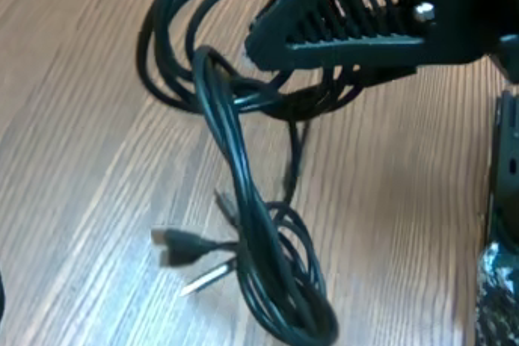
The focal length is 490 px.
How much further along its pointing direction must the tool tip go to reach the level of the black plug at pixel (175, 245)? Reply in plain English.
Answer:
The forward offset of the black plug at pixel (175, 245) from the gripper's fingertips along the gripper's pointing direction is 282 mm.
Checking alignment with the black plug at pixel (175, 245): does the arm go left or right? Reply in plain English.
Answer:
To center on the black plug at pixel (175, 245), the arm must translate left.
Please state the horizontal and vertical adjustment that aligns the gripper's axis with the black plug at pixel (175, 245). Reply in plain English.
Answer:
Aligning the claw with the black plug at pixel (175, 245) in gripper coordinates takes 68 mm to the left and 239 mm down.
